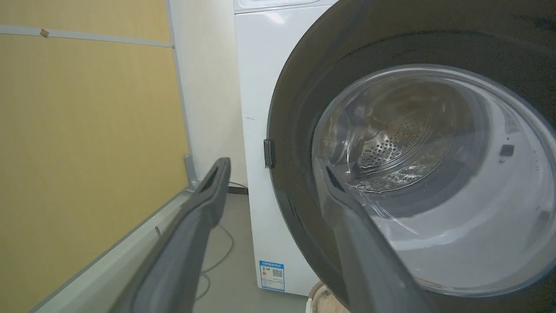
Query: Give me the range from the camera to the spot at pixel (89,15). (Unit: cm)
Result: Around 60.8 cm
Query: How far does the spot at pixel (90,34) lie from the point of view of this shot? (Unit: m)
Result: Around 0.620 m
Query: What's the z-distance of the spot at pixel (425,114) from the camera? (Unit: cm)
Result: Around 39.8 cm
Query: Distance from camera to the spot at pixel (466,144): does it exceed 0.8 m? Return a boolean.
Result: False
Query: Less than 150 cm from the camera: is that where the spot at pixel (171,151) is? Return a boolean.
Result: True
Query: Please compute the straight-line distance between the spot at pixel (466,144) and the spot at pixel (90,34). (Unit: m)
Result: Around 1.012 m
